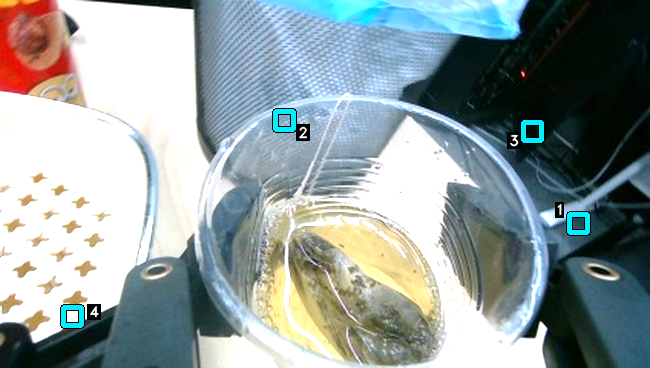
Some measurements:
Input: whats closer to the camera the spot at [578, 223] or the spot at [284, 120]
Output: The spot at [284, 120].
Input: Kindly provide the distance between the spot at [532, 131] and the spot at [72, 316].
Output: Approximately 183.1 centimetres.
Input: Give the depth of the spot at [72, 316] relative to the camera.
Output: Approximately 11.6 centimetres.
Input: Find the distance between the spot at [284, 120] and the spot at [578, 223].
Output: Approximately 188.3 centimetres.
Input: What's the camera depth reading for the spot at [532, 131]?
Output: Approximately 156.8 centimetres.
